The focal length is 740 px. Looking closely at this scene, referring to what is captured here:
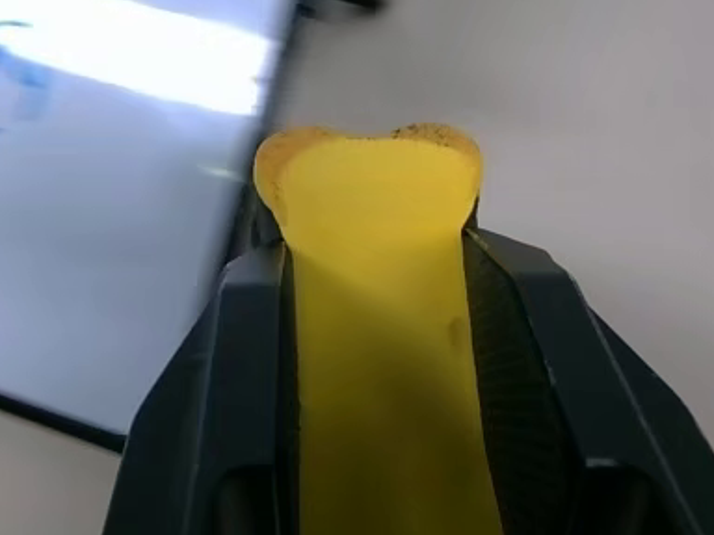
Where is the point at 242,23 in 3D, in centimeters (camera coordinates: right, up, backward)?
(-2.7, 5.8, -16.8)

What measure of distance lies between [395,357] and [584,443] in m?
0.030

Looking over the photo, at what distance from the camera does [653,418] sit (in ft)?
0.222

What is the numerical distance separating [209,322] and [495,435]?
34mm

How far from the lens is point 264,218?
0.101m

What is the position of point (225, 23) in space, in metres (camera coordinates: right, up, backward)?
(-0.031, 0.058, -0.168)

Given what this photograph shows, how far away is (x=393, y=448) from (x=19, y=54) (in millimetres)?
140

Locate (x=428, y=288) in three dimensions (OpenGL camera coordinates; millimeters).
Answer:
(9, -3, -95)

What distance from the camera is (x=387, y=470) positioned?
0.089m

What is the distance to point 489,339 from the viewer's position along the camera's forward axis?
86mm

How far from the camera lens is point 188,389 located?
68 millimetres

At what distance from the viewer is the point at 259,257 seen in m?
0.089

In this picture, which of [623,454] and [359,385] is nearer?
[623,454]

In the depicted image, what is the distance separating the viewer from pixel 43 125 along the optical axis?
0.172 meters

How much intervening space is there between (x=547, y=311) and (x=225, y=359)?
0.032 metres

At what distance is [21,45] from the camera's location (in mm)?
171

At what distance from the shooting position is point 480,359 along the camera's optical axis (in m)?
0.089

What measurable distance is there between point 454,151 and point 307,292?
0.098ft
